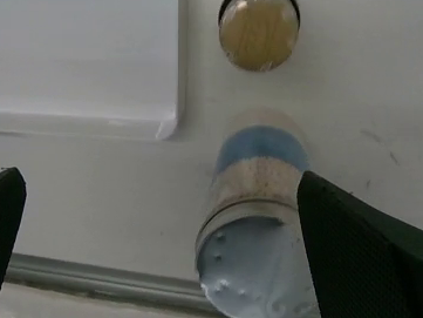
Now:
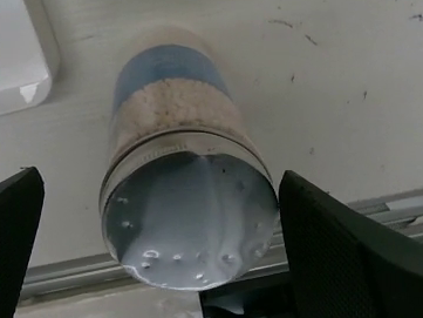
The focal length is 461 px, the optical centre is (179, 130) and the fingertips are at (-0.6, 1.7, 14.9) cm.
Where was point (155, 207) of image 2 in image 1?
[240, 249]
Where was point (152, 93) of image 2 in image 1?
[257, 165]
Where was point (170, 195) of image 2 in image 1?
[252, 244]
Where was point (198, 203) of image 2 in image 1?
[270, 257]
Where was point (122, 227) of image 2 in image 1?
[213, 256]
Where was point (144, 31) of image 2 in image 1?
[256, 108]
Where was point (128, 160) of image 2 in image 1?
[233, 207]
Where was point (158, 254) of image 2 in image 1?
[229, 284]
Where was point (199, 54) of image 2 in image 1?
[297, 143]
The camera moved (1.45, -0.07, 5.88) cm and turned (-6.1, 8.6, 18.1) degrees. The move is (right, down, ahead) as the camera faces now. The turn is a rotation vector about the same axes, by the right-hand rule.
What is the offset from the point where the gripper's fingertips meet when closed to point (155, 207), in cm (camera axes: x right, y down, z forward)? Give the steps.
Same point in image 1: (240, 249)
Lens distortion: small
Corrected for the turn = (240, 249) rotated by (6.1, -8.6, -18.1) degrees = (196, 184)
Shift in x = 196 - 155 = 41 px
Pixels from centre = 196 - 179 = 17 px
Depth = (focal length × move right - pixels from centre × move ahead) / shift = (461 × 1.45 - 17 × 5.88) / 41 = (668.45 - 99.96) / 41 = 568.49 / 41 = 13.9 cm
Right of the camera = (x - centre x) × depth / focal length = (155 - 179) × 13.9 / 461 = -0.7 cm
Down from the camera = (y - centre y) × depth / focal length = (207 - 130) × 13.9 / 461 = 2.3 cm
Offset = (right, down, depth) - fingertips = (-0.7, 2.3, 13.9) - (-0.6, 1.7, 14.9) = (-0.1, 0.6, -1.0) cm
Between the fingers? yes
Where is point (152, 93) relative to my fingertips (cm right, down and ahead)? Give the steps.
Same point in image 1: (257, 165)
Lens distortion: small
Corrected for the turn = (257, 165) rotated by (6.1, -8.6, -18.1) degrees = (187, 102)
Shift in x = 187 - 152 = 35 px
Pixels from centre = 187 - 179 = 8 px
Depth = (focal length × move right - pixels from centre × move ahead) / shift = (461 × 1.45 - 8 × 5.88) / 35 = (668.45 - 47.04) / 35 = 621.41 / 35 = 17.8 cm
Right of the camera = (x - centre x) × depth / focal length = (152 - 179) × 17.8 / 461 = -1.0 cm
Down from the camera = (y - centre y) × depth / focal length = (93 - 130) × 17.8 / 461 = -1.4 cm
Offset = (right, down, depth) - fingertips = (-1.0, -1.4, 17.8) - (-0.6, 1.7, 14.9) = (-0.4, -3.1, 2.9) cm
Between the fingers? no
